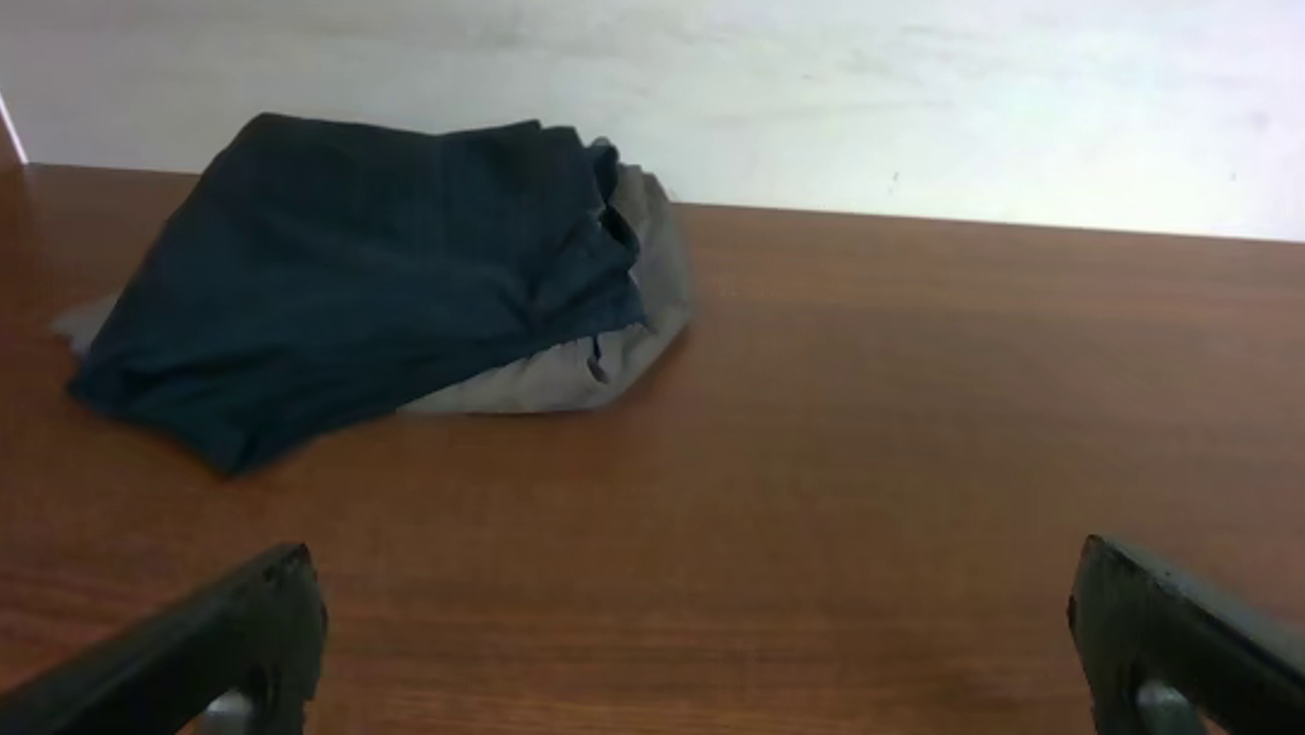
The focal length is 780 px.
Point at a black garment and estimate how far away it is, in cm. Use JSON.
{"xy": [380, 258], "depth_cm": 39.3}
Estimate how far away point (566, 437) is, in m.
0.377
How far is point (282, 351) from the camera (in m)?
0.354
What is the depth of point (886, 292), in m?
0.524
